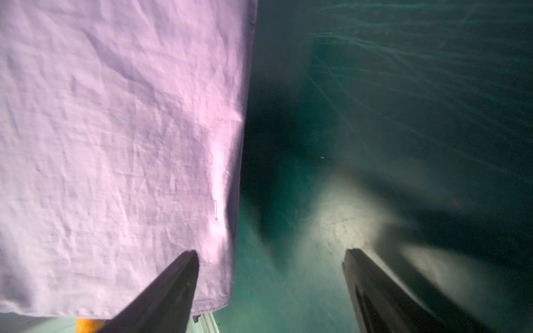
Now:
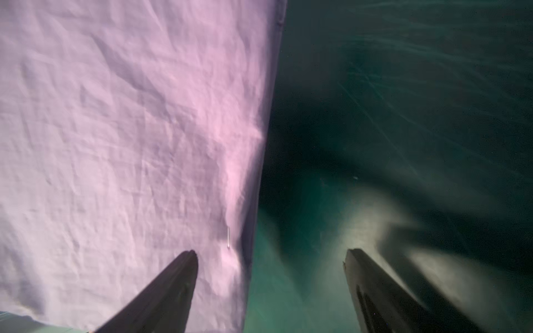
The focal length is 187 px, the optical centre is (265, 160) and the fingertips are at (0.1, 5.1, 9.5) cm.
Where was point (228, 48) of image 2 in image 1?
[210, 43]
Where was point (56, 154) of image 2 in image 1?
[46, 143]
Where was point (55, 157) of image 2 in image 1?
[45, 145]
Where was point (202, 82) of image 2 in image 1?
[187, 73]
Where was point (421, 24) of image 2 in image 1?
[367, 23]
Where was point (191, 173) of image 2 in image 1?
[179, 154]
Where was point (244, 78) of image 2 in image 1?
[224, 69]
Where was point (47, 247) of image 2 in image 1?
[36, 236]
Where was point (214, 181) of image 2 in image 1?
[201, 160]
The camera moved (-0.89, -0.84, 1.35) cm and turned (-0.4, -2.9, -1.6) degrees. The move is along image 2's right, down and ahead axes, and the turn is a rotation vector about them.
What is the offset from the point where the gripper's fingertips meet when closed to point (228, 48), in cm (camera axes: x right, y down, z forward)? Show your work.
Match in image 1: (210, 43)
Lens distortion: small
Without the rotation = (210, 43) rotated by (0.4, 2.9, 1.6) degrees = (223, 41)
Disparity in y = 41 - 48 = -7 px, too small to triangulate
Estimated depth ≈ 8.2 cm
Right of the camera ≈ -1.6 cm
Down from the camera ≈ -4.6 cm
From the fingertips = (right, down, depth) - fingertips = (-1.6, -4.6, 8.2) - (0.1, 5.1, 9.5) = (-1.7, -9.7, -1.3) cm
Between the fingers? no
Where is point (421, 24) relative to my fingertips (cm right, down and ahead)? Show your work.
Match in image 1: (367, 23)
Lens distortion: small
Without the rotation = (367, 23) rotated by (0.4, 2.9, 1.6) degrees = (384, 20)
Disparity in x = 384 - 421 = -37 px
Pixels from centre = 384 - 265 = 119 px
Depth = (focal length × move right - pixels from centre × move ahead) / disparity = (187 × (-0.89) - 119 × 1.35) / (-37) = (-166.43 - 160.65) / (-37) = -327.08 / (-37) = 8.8 cm
Right of the camera ≈ 7.4 cm
Down from the camera ≈ -6.0 cm
From the fingertips = (right, down, depth) - fingertips = (7.4, -6.0, 8.8) - (0.1, 5.1, 9.5) = (7.3, -11.1, -0.7) cm
Between the fingers? no
